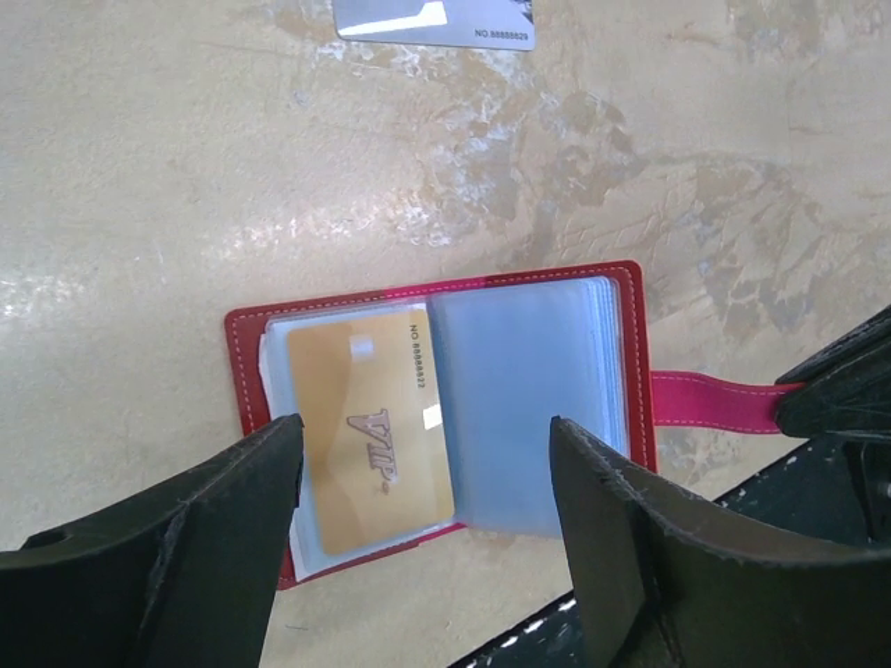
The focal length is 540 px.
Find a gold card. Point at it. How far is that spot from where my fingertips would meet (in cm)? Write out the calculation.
Where the fingertips would meet: pixel (424, 428), depth ≈ 14.8 cm
Gold card: pixel (364, 372), depth ≈ 20.3 cm
Ahead = object depth - fingertip depth = 20.3 - 14.8 = 5.5 cm
Right of the fingertips ≈ -2.5 cm
Down from the fingertips ≈ -1.2 cm
Straight-line distance = √(ahead² + right² + down²) = √(5.5² + (-2.5)² + (-1.2)²) = 6.2 cm
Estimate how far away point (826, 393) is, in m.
0.159
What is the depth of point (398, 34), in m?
0.206
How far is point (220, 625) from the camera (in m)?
0.093
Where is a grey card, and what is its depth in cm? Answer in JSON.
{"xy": [487, 24], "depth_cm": 22.1}
